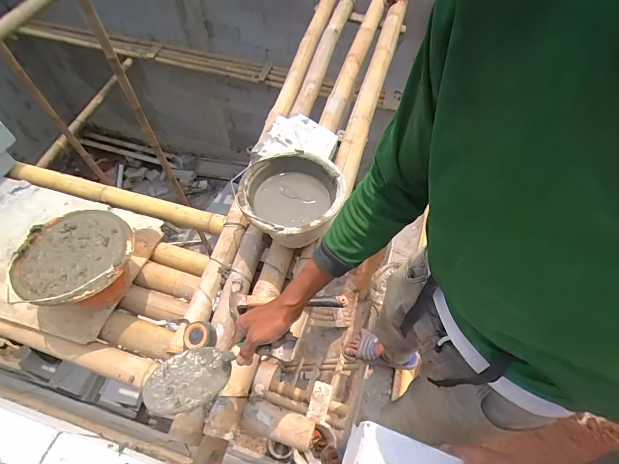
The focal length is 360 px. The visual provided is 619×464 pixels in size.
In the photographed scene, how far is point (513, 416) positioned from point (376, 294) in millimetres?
840

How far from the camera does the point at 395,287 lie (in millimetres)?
715

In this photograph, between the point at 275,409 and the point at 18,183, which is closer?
the point at 275,409

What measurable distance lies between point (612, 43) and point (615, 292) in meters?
0.15

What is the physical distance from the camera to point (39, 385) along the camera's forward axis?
2.02 meters

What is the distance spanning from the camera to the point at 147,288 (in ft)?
3.29

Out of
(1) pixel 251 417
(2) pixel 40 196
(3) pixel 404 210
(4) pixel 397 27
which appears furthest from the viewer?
(4) pixel 397 27

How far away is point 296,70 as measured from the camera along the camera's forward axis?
1331 millimetres

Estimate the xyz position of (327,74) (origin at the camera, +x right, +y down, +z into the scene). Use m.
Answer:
(0.070, -0.619, 1.396)

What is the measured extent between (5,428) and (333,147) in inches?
38.49

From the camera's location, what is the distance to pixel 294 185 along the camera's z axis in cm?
92.2

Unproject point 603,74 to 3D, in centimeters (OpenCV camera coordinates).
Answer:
(15.5, -8.3, 18.8)

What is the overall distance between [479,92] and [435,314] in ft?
1.32

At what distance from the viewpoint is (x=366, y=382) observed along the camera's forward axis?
4.494ft

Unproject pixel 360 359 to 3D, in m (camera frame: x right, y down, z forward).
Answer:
(0.201, 0.496, 1.389)

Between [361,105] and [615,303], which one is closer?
[615,303]

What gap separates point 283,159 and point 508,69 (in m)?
0.72

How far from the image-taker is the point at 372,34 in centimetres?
146.8

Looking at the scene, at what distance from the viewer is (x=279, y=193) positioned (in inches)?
35.85

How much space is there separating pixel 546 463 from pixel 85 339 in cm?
94.6

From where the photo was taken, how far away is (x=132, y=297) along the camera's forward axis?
949 mm

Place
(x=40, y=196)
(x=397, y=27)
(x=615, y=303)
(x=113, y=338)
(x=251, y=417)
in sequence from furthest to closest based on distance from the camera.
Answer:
1. (x=397, y=27)
2. (x=40, y=196)
3. (x=113, y=338)
4. (x=251, y=417)
5. (x=615, y=303)

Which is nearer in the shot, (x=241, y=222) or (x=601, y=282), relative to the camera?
(x=601, y=282)
